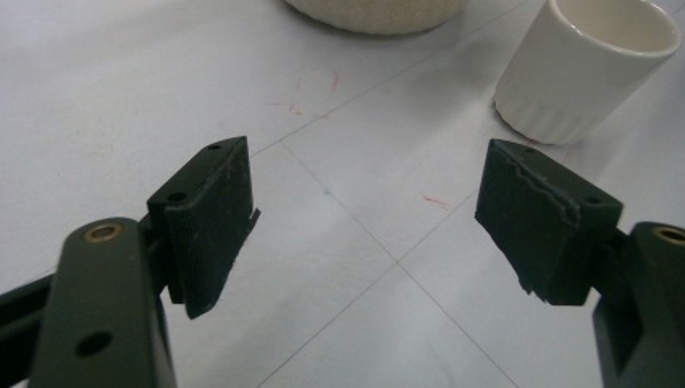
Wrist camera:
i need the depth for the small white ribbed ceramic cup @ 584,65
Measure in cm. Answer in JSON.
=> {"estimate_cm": 16.6}
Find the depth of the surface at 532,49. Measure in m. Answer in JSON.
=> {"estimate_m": 0.182}
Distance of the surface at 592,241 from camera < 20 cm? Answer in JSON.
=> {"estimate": true}
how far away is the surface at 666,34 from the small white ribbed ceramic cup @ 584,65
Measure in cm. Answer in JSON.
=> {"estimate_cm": 4.5}
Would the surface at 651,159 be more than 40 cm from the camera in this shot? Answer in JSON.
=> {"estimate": false}
